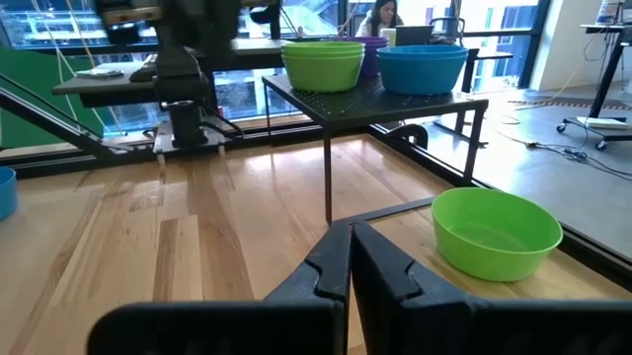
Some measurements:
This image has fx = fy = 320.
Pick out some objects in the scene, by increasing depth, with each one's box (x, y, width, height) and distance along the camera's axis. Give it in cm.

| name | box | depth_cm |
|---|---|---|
| green plastic bowl | [432, 187, 131, 95] | 37.0 |
| blue plastic bowl | [377, 53, 90, 42] | 40.1 |
| green plastic bowl | [281, 41, 84, 14] | 41.6 |
| blue plastic bowl | [0, 167, 18, 54] | 41.9 |
| green plastic bowl | [281, 54, 82, 39] | 43.0 |
| blue plastic bowl | [377, 45, 91, 14] | 47.7 |
| purple plastic bowl | [360, 49, 19, 29] | 55.0 |
| black laptop | [396, 26, 38, 20] | 233.2 |

